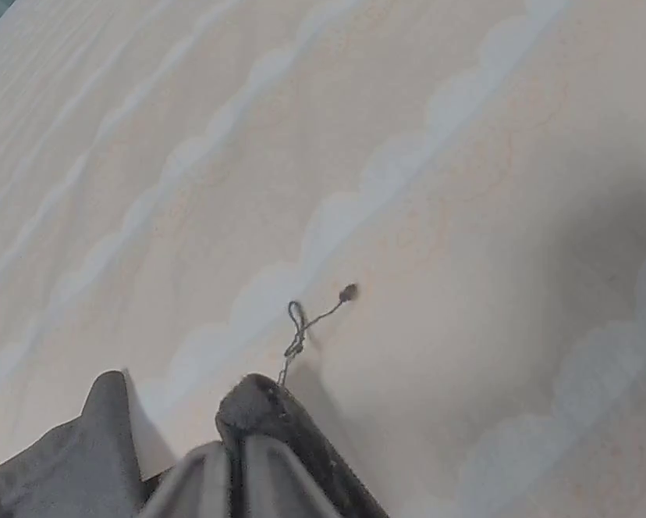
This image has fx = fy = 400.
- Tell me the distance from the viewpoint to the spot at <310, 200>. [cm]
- Roughly 13 centimeters.
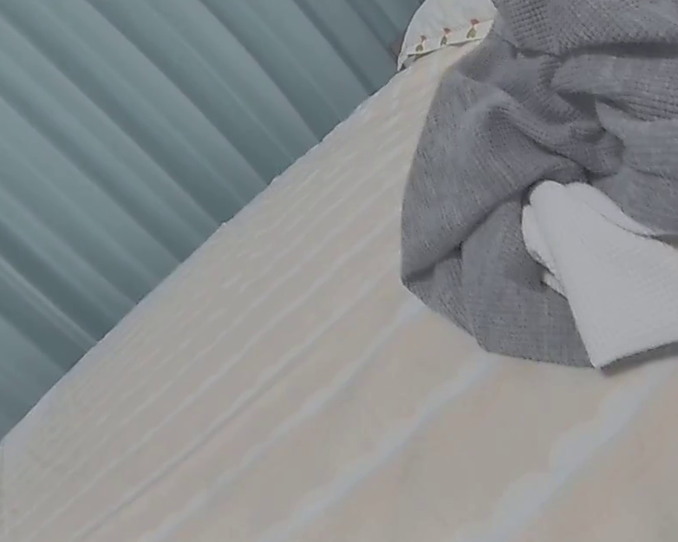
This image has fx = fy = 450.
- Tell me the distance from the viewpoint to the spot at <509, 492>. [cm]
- Roughly 16 centimeters.
